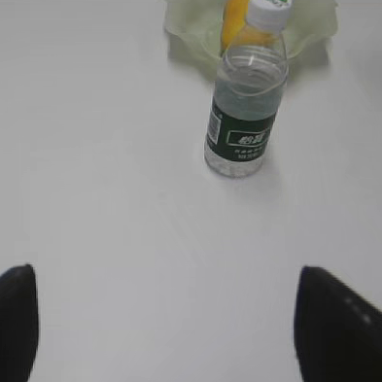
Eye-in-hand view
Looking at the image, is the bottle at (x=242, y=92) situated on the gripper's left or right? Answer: right
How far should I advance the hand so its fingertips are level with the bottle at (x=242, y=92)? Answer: 0.280 m
